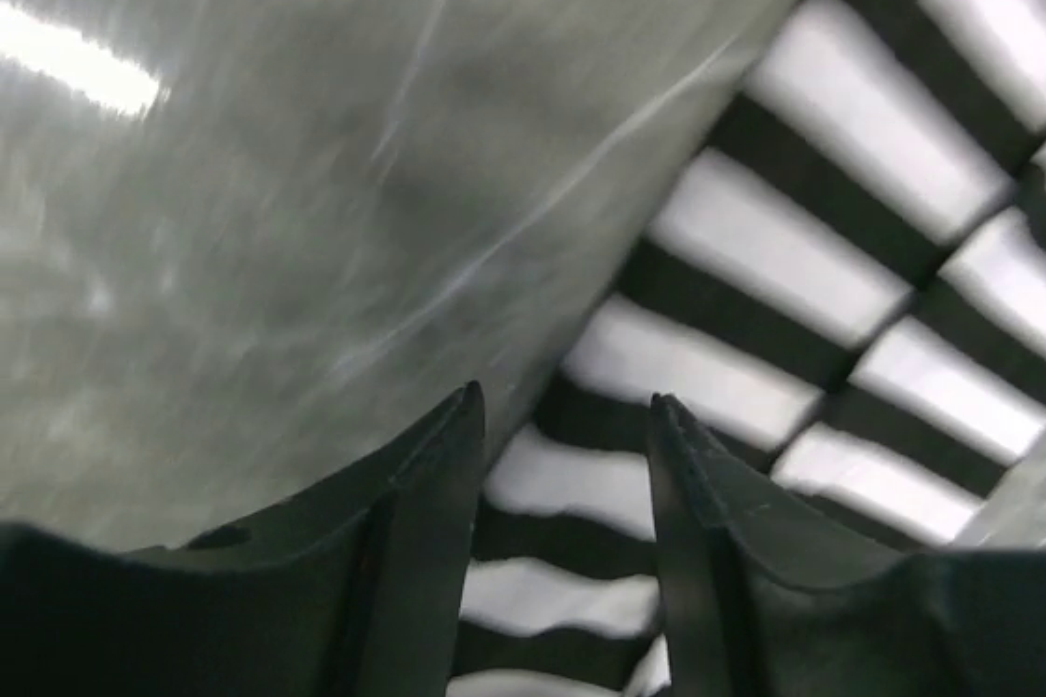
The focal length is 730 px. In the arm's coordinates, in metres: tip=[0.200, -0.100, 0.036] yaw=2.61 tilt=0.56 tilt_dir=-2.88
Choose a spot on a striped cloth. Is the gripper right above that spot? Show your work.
Striped cloth: at (929, 213)
Going straight down, the gripper lands at: (519, 338)
Gap right in the image ≈ 0.118 m
Gap up in the image ≈ 0.017 m
Image right, in the arm's axes = (cos(yaw), sin(yaw)) = (cos(2.61), sin(2.61)) = (-0.862, 0.507)
Image up, in the arm's axes = (-sin(yaw), cos(yaw)) = (-0.507, -0.862)
Move = gap right × image right + gap up × image up = 0.118 × (-0.862, 0.507) + 0.017 × (-0.507, -0.862) = (-0.110, 0.045) m
Target = tip + move = (0.200, -0.100) + (-0.110, 0.045) = (0.090, -0.055) m
Length of the move = √((-0.110)² + 0.045²) = 0.119 m
Lined up (within 0.02 m)? 0.119 ≥ 0.02, so no
